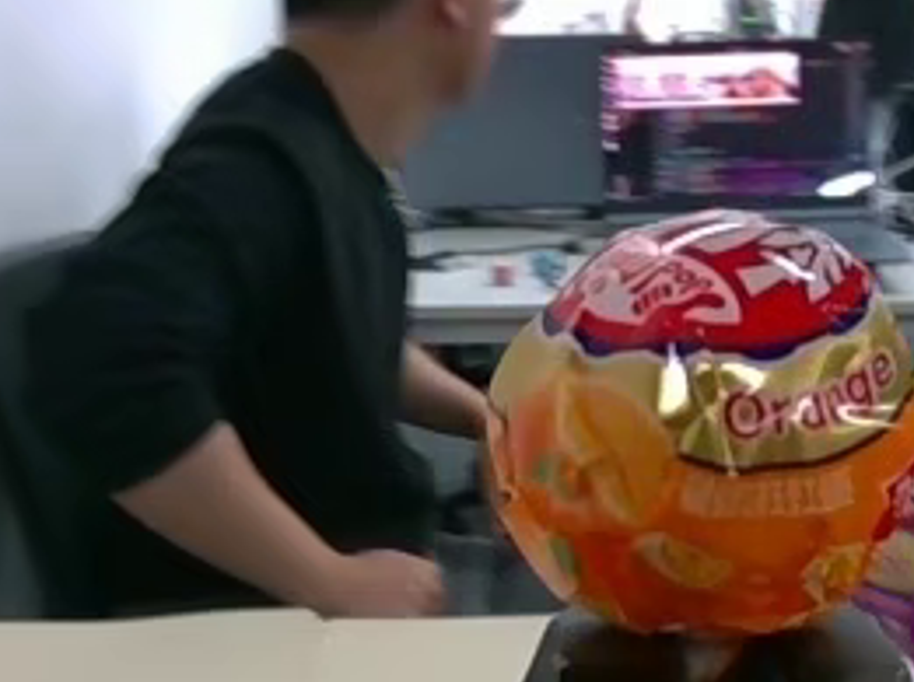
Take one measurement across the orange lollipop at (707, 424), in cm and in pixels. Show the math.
Actual size ≈ 2.7 cm
Edges: (707, 215), (707, 627)
Apparent size = 627 - 215 = 412 px
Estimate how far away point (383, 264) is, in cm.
106.2
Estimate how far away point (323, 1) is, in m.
0.994
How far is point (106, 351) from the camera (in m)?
0.849
